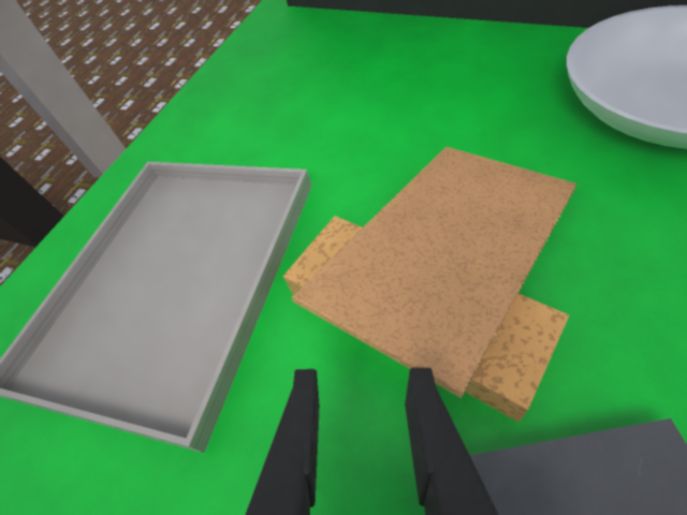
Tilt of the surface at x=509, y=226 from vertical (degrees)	79 deg
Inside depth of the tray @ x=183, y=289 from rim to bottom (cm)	1.1 centimetres
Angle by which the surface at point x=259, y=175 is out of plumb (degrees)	2 deg
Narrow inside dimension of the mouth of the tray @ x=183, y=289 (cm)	11.0 centimetres
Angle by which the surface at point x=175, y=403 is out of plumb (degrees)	90 deg
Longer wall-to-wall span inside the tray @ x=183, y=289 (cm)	15.0 centimetres
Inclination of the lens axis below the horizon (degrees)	53 deg
